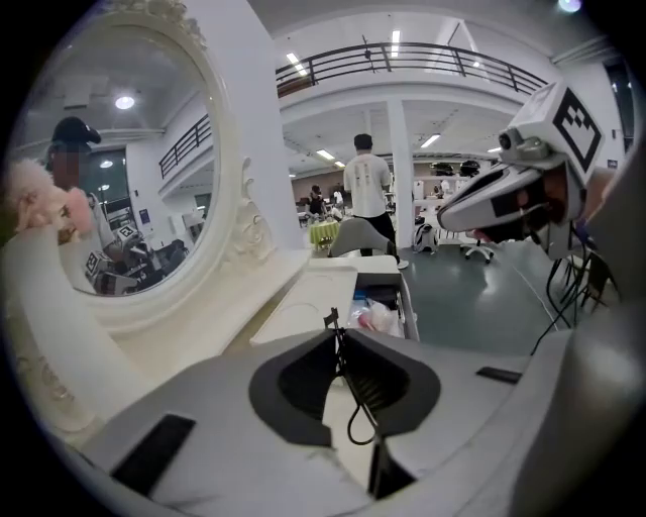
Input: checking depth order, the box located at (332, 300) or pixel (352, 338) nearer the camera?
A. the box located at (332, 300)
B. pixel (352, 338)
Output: B.
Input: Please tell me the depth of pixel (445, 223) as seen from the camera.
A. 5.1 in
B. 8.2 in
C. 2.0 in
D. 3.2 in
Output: A.
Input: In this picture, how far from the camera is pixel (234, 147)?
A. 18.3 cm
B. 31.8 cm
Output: B.
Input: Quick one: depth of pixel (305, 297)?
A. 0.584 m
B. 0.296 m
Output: B.
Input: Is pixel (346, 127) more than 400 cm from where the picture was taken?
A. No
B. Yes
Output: A.
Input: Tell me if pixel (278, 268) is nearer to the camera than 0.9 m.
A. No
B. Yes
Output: B.
